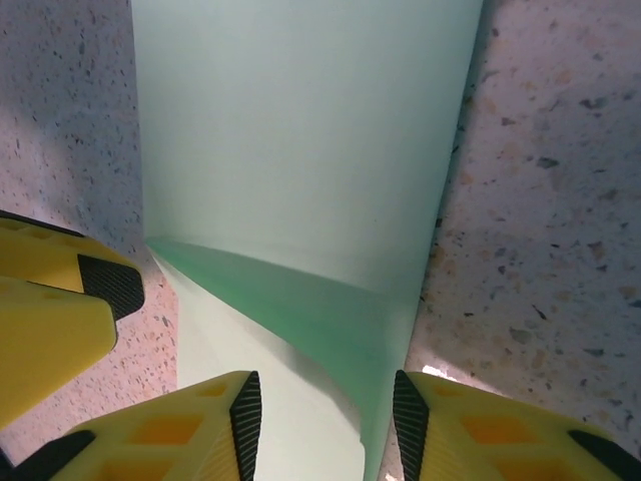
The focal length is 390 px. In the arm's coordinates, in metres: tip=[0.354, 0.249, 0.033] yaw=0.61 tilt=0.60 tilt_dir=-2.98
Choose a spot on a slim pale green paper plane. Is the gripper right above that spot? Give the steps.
Slim pale green paper plane: at (298, 119)
Where the gripper would land: (372, 348)
Offset right in the image ≈ -0.023 m
Offset up in the image ≈ 0.065 m
Image right, in the arm's axes = (cos(yaw), sin(yaw)) = (cos(0.61), sin(0.61)) = (0.820, 0.573)
Image up, in the arm's axes = (-sin(yaw), cos(yaw)) = (-0.573, 0.820)
Move = offset right · image right + offset up · image up = -0.023 · (0.820, 0.573) + 0.065 · (-0.573, 0.820) = (-0.056, 0.040) m
Target = tip + move = (0.354, 0.249) + (-0.056, 0.040) = (0.298, 0.289) m
Distance to move = √((-0.056)² + 0.040²) = 0.069 m
Lined up (within 0.02 m)? 0.069 ≥ 0.02, so no
